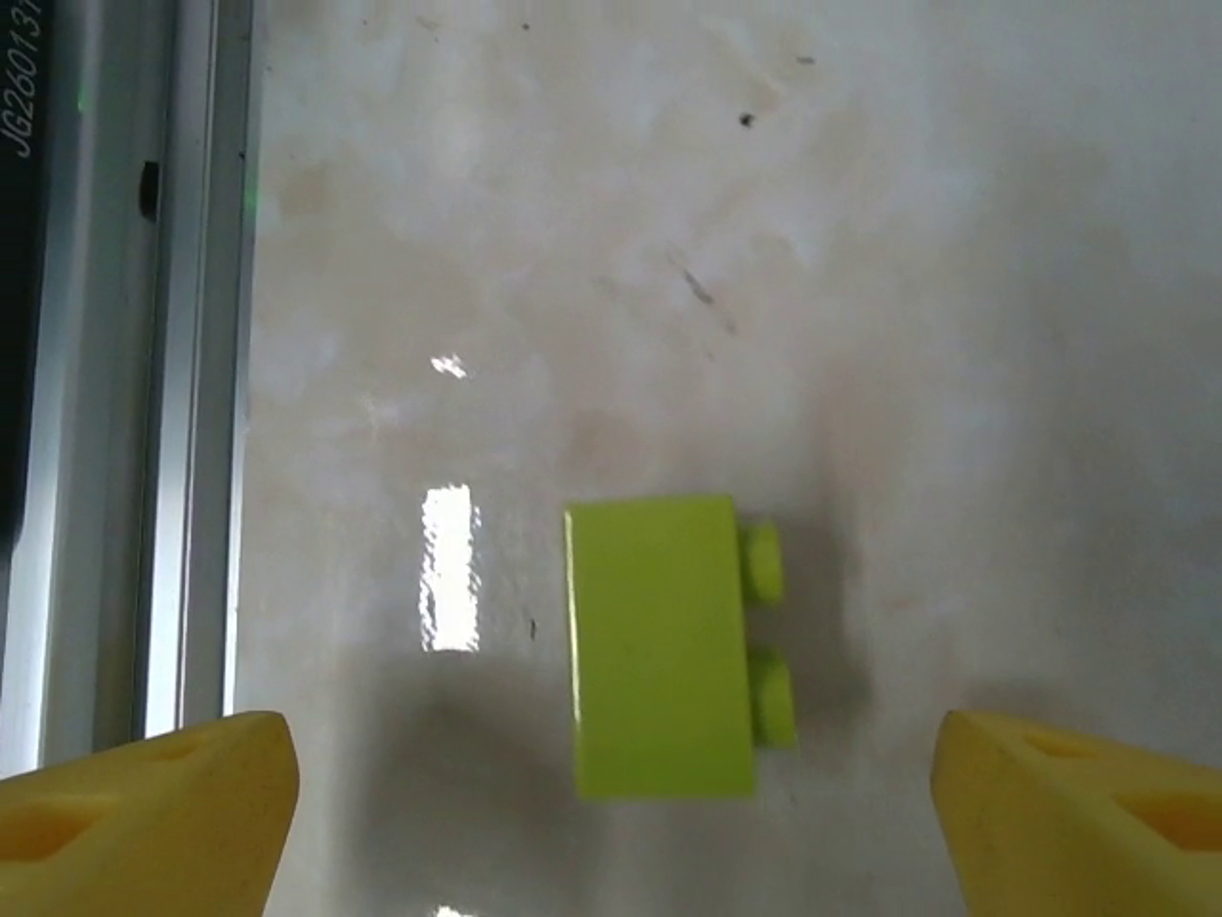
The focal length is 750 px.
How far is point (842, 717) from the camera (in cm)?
10.7
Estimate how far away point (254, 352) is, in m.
0.130
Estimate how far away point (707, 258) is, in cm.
11.8
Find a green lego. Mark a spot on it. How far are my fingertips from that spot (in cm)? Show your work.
Where the fingertips would meet: pixel (616, 750), depth ~ 9.3 cm
Green lego: pixel (673, 696), depth ~ 8.0 cm
Forward = object depth - fingertip depth = 8.0 - 9.3 = -1.3 cm
Right of the fingertips ~ 0.6 cm
Down from the fingertips ~ -1.1 cm
Distance = sqrt(forward**2 + right**2 + down**2) = sqrt((-1.3)**2 + 0.6**2 + (-1.1)**2) = 1.8 cm
